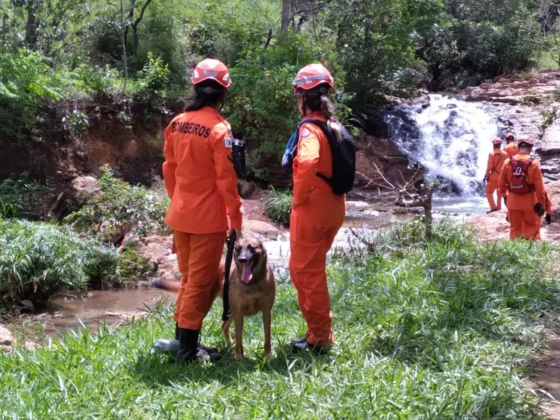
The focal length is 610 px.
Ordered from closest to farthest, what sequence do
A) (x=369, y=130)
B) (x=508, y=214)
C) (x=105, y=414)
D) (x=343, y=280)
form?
(x=105, y=414) < (x=343, y=280) < (x=508, y=214) < (x=369, y=130)

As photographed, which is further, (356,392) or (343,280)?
(343,280)

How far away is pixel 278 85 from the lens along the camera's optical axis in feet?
51.2

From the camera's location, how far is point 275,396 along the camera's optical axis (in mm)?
3740

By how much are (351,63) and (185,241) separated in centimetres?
1678

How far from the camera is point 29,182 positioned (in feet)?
43.4

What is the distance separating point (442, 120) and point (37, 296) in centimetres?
1433

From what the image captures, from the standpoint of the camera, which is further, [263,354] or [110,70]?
[110,70]

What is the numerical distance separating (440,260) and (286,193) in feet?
24.8

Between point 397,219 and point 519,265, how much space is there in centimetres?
580

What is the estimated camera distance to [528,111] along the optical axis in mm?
19414

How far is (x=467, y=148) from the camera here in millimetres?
18145

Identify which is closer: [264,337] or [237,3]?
[264,337]

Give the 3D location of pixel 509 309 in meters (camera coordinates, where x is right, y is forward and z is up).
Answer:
(1.96, 5.30, -0.86)

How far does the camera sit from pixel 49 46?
51.2ft

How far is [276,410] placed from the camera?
139 inches

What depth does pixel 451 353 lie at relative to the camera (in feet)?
14.3

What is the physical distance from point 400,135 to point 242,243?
1549 centimetres

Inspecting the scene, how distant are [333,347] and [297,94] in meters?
1.91

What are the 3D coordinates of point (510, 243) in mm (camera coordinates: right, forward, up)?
(2985, 8022, -435)

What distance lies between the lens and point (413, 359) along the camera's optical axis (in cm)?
441

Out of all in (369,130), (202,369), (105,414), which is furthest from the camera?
(369,130)

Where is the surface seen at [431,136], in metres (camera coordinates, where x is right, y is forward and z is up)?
(4.59, 18.72, 2.23)
